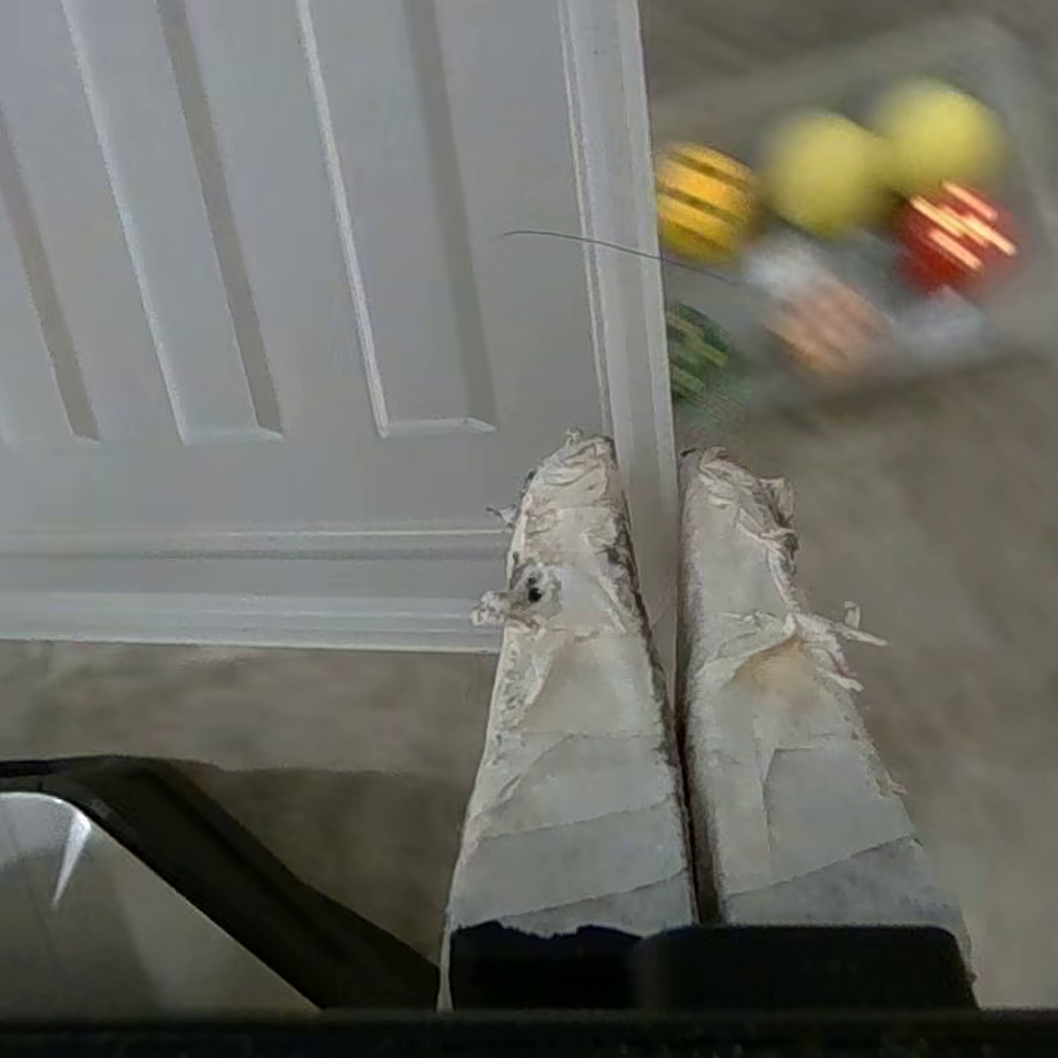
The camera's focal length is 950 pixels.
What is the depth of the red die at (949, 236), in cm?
55.7
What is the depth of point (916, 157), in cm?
55.5
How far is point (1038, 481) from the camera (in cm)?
59.6
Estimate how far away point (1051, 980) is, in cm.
58.7
